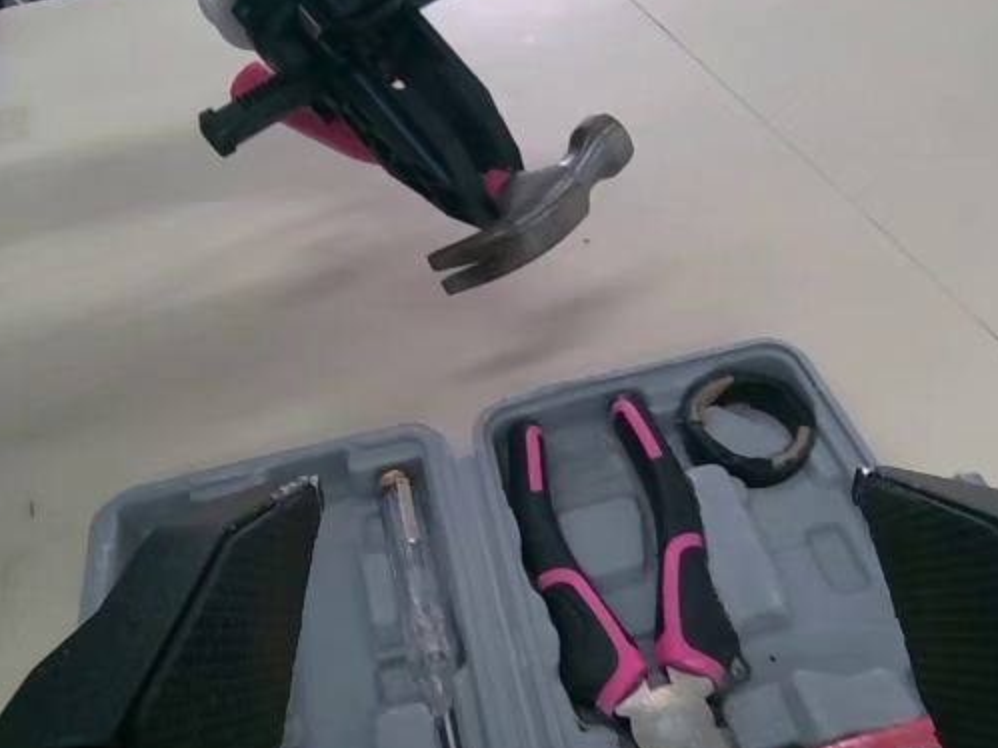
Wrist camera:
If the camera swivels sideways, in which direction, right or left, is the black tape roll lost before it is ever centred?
left
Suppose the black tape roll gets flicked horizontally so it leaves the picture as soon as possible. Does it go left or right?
right
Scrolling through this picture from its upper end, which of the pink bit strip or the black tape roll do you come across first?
the black tape roll
